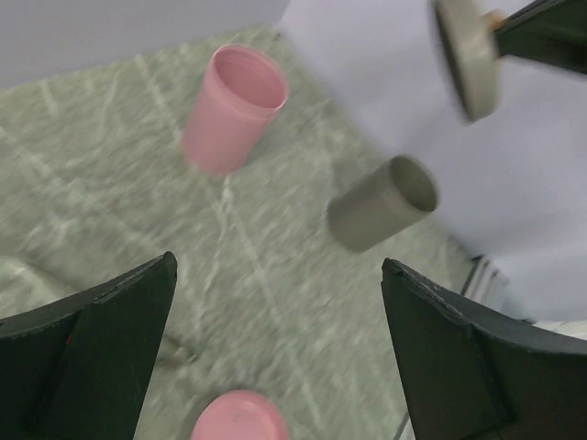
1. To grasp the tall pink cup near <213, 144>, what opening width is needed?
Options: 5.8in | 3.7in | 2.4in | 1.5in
3.7in
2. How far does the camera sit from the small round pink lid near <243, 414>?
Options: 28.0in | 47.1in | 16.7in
16.7in
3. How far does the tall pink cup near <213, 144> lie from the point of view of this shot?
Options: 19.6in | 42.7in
19.6in
